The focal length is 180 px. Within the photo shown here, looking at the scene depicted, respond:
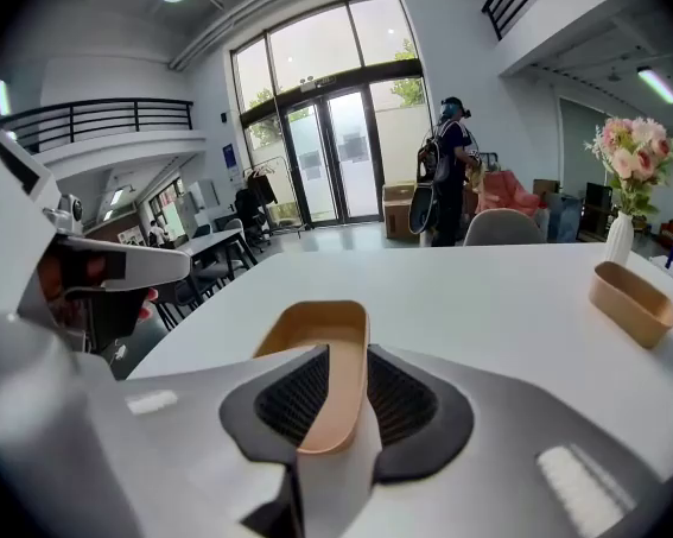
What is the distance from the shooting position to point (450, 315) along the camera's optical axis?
0.229 m

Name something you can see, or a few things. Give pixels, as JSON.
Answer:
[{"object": "person", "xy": [450, 172]}]

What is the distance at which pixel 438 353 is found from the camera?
0.612 feet

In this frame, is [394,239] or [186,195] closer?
[394,239]

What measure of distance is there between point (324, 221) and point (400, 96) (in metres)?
2.705

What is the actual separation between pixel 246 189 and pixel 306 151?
135.6 cm

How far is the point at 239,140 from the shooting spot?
9.547 ft

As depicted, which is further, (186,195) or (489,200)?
(186,195)

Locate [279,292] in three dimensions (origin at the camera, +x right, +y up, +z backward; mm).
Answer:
(-122, -52, -378)

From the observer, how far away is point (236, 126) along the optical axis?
278.2 cm

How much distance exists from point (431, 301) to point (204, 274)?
68.01 inches

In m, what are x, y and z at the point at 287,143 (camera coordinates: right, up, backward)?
(-0.961, 2.385, -2.915)

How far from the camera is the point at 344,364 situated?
0.684ft

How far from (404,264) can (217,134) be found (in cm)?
463.5

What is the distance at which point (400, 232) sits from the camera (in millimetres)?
2417

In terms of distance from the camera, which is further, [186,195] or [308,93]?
[186,195]

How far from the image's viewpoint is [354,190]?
3157 mm

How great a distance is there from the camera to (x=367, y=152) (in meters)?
2.724
